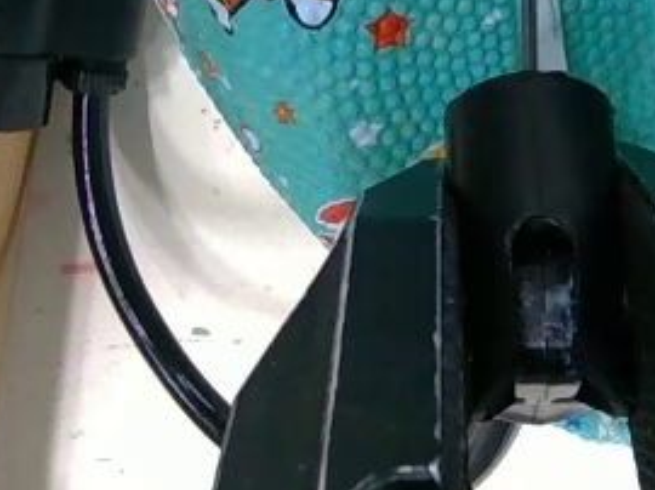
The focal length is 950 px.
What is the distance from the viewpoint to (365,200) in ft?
0.292

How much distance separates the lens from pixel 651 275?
0.078m

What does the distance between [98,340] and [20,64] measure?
0.239 ft

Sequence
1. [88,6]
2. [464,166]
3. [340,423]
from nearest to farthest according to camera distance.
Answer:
[340,423] → [464,166] → [88,6]

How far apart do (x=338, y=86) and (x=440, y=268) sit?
42 millimetres

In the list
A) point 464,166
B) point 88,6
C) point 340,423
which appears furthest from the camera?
point 88,6

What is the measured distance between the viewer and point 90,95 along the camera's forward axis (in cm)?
18.5

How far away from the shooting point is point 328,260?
80 millimetres

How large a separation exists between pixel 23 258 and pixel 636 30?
0.147 metres

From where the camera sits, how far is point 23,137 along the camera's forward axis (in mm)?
181

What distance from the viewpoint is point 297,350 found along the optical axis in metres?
0.072

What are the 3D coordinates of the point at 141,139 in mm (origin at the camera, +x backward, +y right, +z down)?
(-204, -39, -23)

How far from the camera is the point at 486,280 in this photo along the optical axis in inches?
3.33

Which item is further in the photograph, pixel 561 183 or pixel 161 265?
pixel 161 265

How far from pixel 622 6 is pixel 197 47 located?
0.054 meters

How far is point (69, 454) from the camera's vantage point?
0.233 meters

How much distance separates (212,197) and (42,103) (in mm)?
45

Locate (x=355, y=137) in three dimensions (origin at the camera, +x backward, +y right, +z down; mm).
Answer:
(-116, 3, -13)

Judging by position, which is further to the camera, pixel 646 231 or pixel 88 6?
pixel 88 6

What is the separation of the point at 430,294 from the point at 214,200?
0.463 ft

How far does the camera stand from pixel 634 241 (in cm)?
8.3

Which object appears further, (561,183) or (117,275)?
(117,275)

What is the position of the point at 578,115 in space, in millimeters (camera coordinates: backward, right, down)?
(-90, 25, -13)
